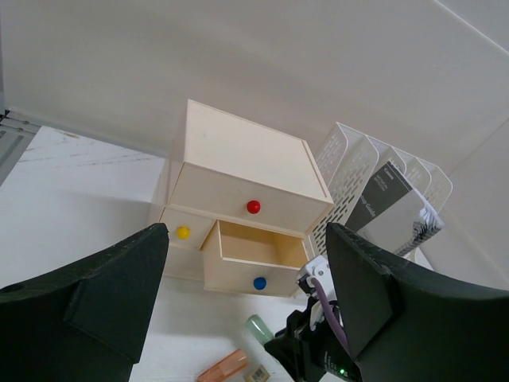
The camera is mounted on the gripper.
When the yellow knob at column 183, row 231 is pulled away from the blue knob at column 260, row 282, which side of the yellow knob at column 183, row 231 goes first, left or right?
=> left
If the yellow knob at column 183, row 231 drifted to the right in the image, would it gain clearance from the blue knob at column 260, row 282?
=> no
